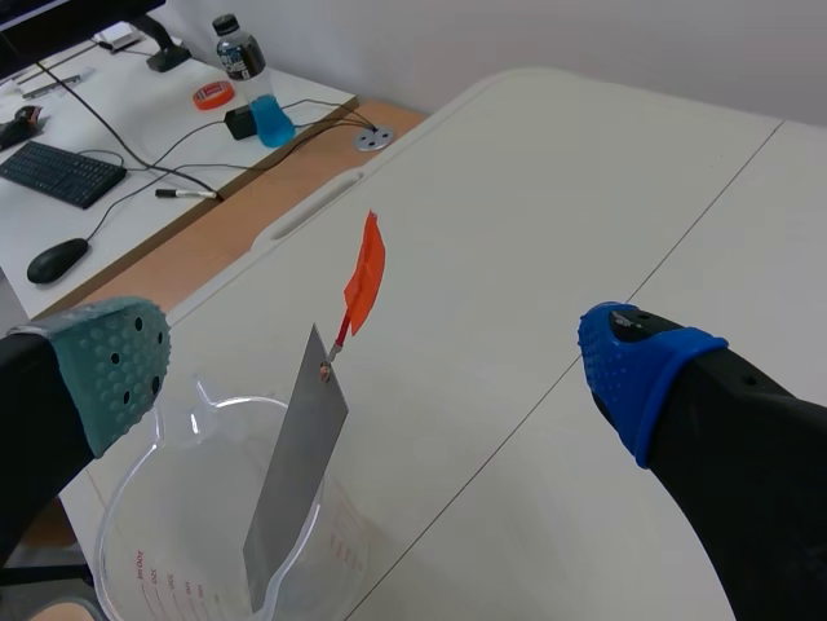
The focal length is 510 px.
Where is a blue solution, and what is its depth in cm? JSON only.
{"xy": [274, 128], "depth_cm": 92.7}
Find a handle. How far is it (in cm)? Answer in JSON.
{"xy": [343, 181], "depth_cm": 47.0}
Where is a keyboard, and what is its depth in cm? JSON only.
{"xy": [75, 180], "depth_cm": 99.4}
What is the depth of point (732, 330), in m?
0.294
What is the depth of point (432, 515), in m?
0.265
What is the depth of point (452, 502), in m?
0.267
